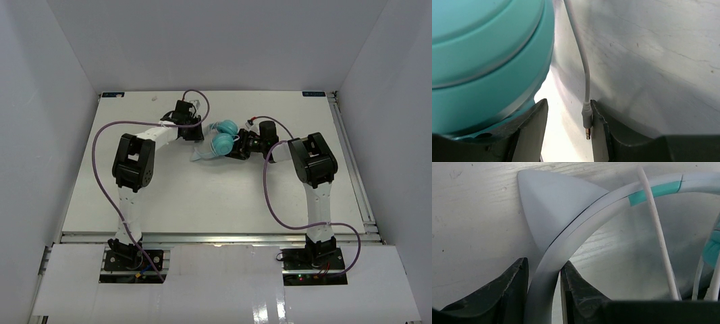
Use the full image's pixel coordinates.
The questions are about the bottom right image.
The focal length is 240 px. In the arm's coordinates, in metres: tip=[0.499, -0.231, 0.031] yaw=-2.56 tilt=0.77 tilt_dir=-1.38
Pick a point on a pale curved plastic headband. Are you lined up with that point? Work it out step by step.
Pale curved plastic headband: at (596, 211)
Going straight down, the gripper lands at: (544, 264)
Gap right in the image ≈ 0.024 m
Gap up in the image ≈ 0.033 m
Image right, in the arm's axes = (cos(yaw), sin(yaw)) = (cos(-2.56), sin(-2.56)) = (-0.836, -0.549)
Image up, in the arm's axes = (-sin(yaw), cos(yaw)) = (0.549, -0.836)
Move = gap right × image right + gap up × image up = 0.024 × (-0.836, -0.549) + 0.033 × (0.549, -0.836) = (-0.002, -0.041) m
Goal = tip + move = (0.499, -0.231) + (-0.002, -0.041) = (0.497, -0.272) m
Length of the move = √((-0.002)² + (-0.041)²) = 0.041 m
Lined up (within 0.02 m)? 0.041 ≥ 0.02, so no
